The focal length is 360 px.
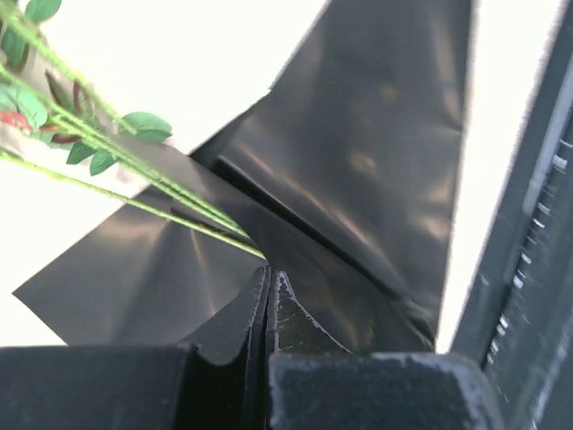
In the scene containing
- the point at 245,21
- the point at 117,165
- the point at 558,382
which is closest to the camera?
the point at 245,21

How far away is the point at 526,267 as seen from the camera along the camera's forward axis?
327 mm

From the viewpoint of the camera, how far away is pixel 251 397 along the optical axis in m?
0.085

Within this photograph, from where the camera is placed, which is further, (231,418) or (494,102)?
(494,102)

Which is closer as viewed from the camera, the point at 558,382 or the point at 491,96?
the point at 491,96

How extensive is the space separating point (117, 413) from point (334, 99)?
302 millimetres

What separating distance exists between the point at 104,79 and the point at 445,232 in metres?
0.328

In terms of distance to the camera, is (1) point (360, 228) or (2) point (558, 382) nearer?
(1) point (360, 228)

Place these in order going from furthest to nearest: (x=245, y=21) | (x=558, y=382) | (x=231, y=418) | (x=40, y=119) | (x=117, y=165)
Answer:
(x=558, y=382) → (x=117, y=165) → (x=245, y=21) → (x=40, y=119) → (x=231, y=418)

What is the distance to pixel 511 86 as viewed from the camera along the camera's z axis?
30.1 cm

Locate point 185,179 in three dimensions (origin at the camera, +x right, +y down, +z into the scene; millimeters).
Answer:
(-79, -28, 280)

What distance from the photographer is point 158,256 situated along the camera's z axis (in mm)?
324

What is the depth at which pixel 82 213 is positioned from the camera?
1.049 ft

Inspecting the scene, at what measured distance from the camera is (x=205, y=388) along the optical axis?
47 mm

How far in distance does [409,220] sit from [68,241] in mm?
311

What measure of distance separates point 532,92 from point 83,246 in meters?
0.419

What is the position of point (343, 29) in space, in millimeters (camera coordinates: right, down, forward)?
(47, -153, 292)

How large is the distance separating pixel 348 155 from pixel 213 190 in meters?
0.120

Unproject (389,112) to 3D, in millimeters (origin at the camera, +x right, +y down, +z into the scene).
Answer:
(89, -89, 305)

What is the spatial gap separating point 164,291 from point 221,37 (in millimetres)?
228

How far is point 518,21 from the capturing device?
0.292 metres

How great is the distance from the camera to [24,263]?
0.328 metres

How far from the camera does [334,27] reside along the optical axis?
29.2 cm
